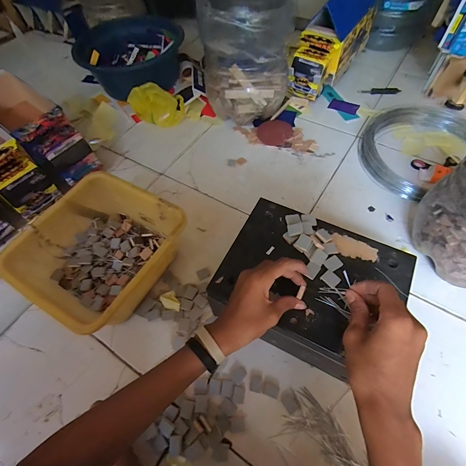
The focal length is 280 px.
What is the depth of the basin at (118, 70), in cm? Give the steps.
Opposite edges: (71, 56), (178, 56)
True span ≈ 35.8 cm
Apparent span = 178 − 71 = 107 px
Depth = focal length × true span / apparent span = 280 × 35.8 / 107 = 93.7 cm
